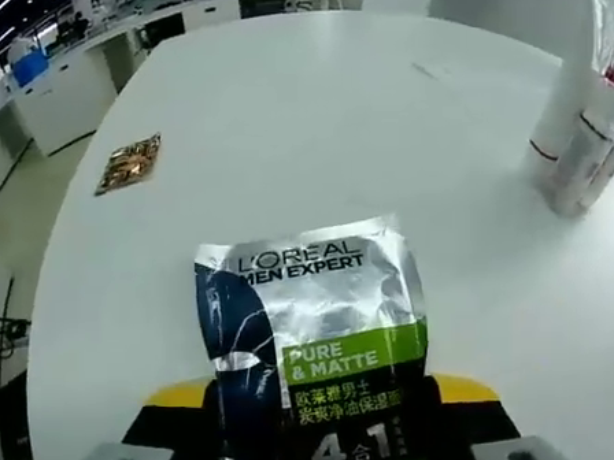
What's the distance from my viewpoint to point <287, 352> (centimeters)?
The depth is 11.2 cm.
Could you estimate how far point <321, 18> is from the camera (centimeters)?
I'd estimate 59.7 cm.
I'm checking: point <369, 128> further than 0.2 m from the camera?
yes
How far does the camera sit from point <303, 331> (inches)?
That's 4.6 in.
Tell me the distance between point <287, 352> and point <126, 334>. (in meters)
It comes to 0.092 m.
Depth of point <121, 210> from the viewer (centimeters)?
It's about 18.9 cm away.
